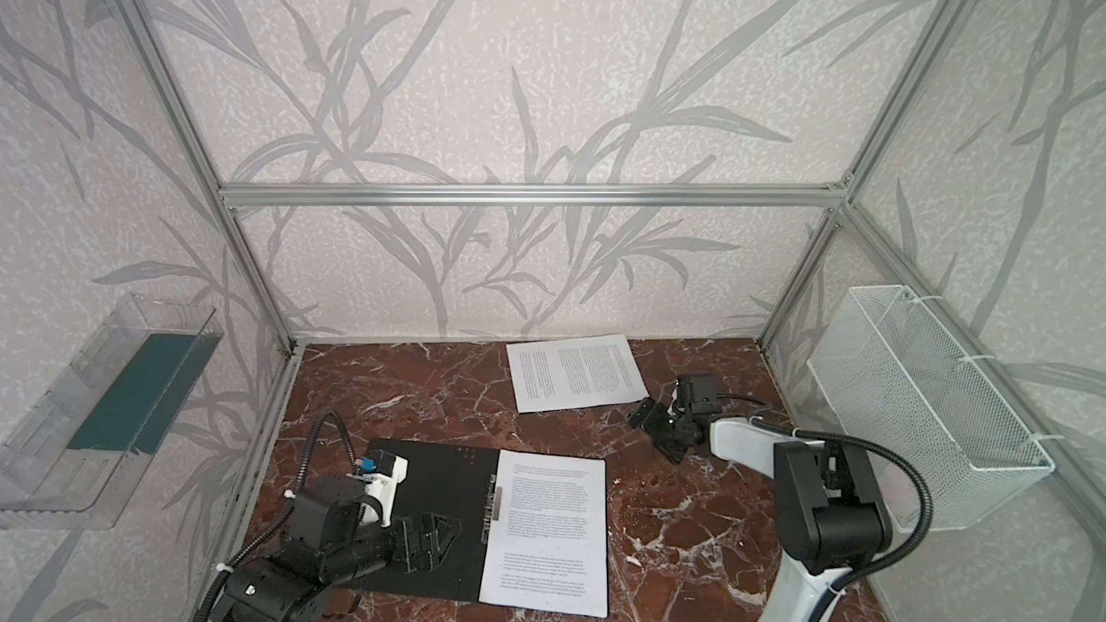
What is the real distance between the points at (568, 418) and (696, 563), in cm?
37.7
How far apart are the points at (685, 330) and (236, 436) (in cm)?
107.5
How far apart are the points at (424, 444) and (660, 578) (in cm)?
52.3
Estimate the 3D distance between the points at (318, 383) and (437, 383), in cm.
27.5
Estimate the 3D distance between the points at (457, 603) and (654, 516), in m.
0.398
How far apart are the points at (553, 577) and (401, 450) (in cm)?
40.3
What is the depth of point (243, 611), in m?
0.469
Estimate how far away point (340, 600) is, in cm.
85.3
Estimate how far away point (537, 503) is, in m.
0.961
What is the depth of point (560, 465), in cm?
100.4
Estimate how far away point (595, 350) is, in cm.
122.6
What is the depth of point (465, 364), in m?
1.198
